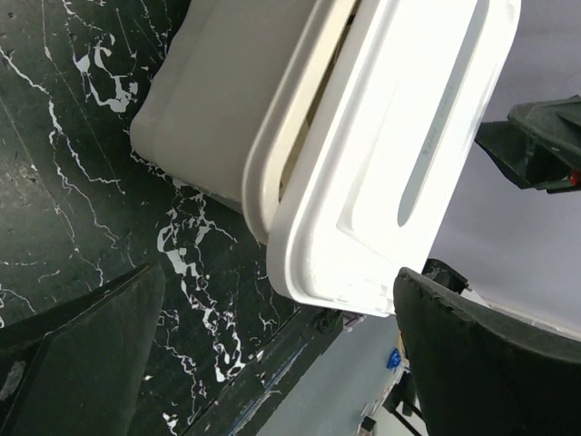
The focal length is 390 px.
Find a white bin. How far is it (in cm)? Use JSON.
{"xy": [335, 168], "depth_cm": 17.2}
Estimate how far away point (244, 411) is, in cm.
47.1
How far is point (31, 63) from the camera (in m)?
0.206
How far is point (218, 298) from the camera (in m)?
0.378
